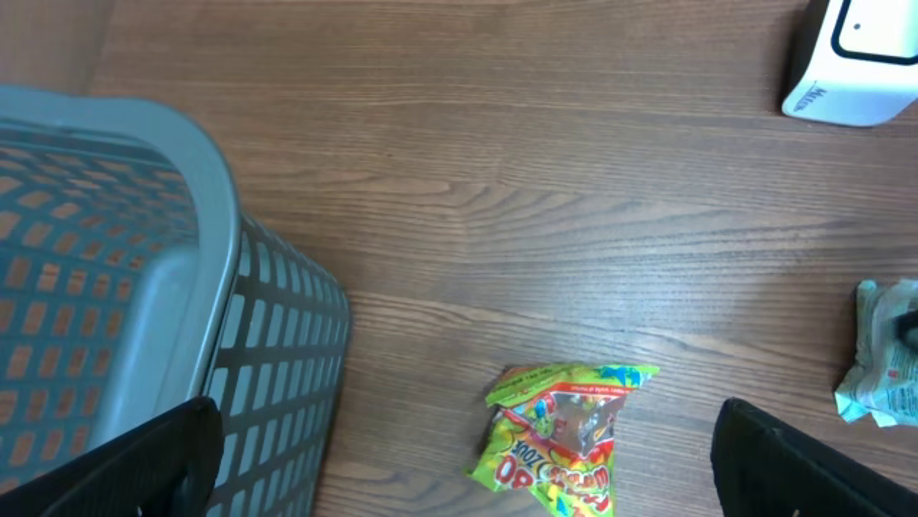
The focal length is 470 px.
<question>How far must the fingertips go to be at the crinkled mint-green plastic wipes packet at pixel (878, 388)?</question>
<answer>403mm</answer>
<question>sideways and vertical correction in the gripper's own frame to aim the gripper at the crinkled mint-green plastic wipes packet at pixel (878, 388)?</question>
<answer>right by 311mm, down by 165mm</answer>
